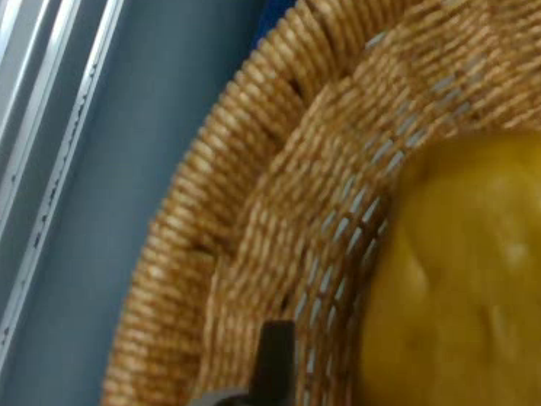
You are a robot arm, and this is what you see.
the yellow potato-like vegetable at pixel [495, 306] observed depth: 17.8 centimetres
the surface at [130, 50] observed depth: 41.7 centimetres
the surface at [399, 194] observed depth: 19.7 centimetres
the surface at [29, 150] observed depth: 37.7 centimetres
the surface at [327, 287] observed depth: 21.8 centimetres
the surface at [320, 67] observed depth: 19.3 centimetres
